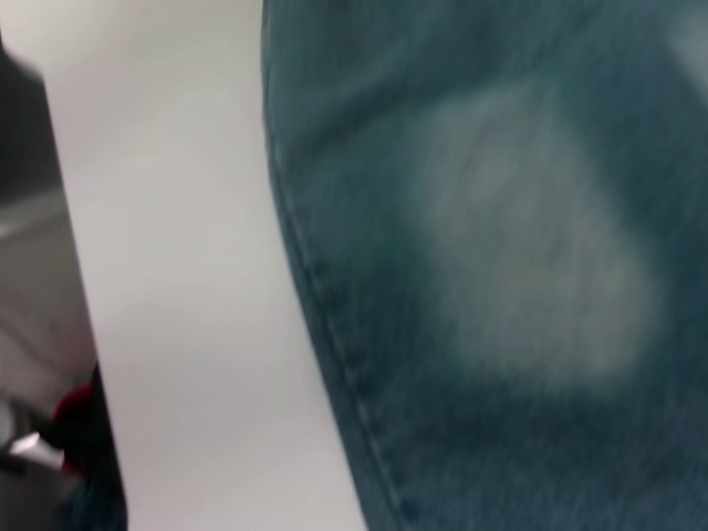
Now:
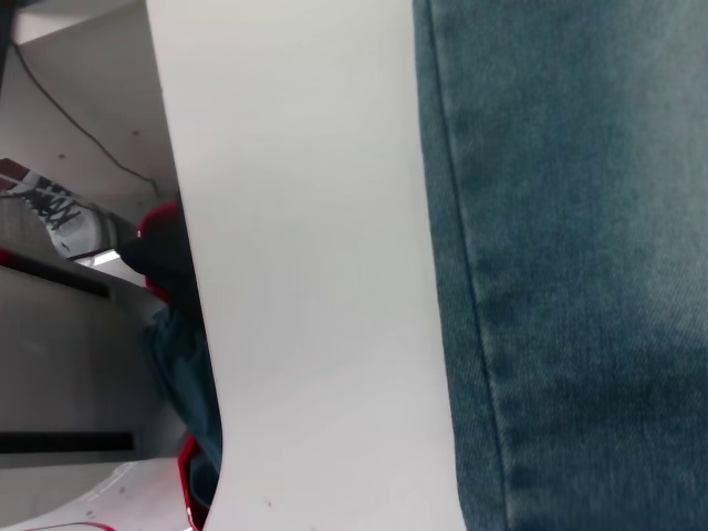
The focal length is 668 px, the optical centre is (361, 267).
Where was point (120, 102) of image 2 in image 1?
[41, 295]
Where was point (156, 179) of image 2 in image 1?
[74, 367]
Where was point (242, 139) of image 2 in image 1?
[153, 282]
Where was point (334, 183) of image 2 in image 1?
[226, 305]
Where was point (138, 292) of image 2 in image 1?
[55, 475]
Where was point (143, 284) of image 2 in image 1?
[60, 463]
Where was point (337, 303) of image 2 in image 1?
[232, 395]
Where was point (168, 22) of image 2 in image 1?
[94, 204]
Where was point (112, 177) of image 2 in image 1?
[30, 368]
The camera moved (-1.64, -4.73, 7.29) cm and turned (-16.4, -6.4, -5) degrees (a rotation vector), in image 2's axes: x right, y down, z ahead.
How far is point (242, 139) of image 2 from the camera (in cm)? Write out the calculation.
Same point in image 1: (153, 282)
Lens distortion: small
With the camera's turn undone = (153, 282) rotated by (16.4, 6.4, 5) degrees = (234, 74)
Disparity in y = 74 − 139 = -65 px
Pixels from centre = 74 − 267 = -193 px
Depth = (focal length × move down − pixels from centre × move ahead) ÷ disparity = (668 × (-4.73) − (-193) × 7.29) ÷ (-65) = (-3159.64 − (-1406.97)) ÷ (-65) = -1752.67 ÷ (-65) = 27.0 cm
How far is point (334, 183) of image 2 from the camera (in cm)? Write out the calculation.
Same point in image 1: (226, 305)
Lens distortion: small
With the camera's turn undone = (226, 305) rotated by (16.4, 6.4, 5) degrees = (306, 103)
Disparity in y = 103 − 183 = -80 px
Pixels from centre = 103 − 267 = -164 px
Depth = (focal length × move down − pixels from centre × move ahead) ÷ disparity = (668 × (-4.73) − (-164) × 7.29) ÷ (-80) = (-3159.64 − (-1195.56)) ÷ (-80) = -1964.08 ÷ (-80) = 24.6 cm
